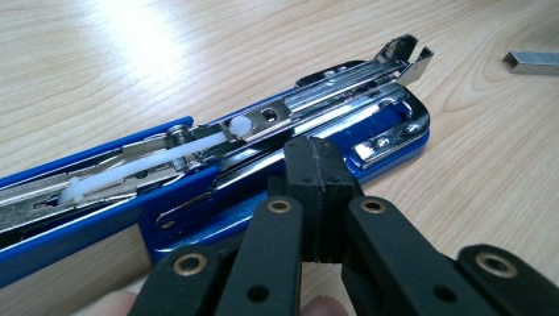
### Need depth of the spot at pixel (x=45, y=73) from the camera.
Roughly 152 mm

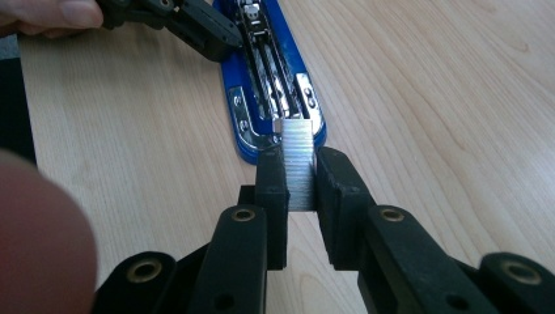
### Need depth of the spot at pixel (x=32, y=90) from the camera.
Roughly 193 mm

